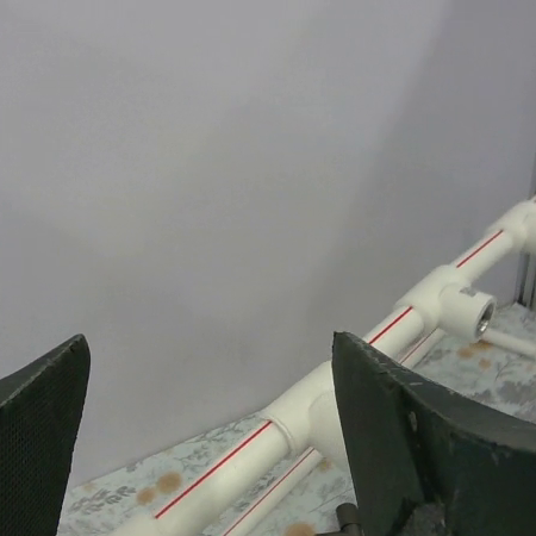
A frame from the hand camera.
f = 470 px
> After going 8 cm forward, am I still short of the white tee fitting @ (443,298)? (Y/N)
Y
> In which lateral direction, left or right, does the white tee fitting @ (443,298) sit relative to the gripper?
right
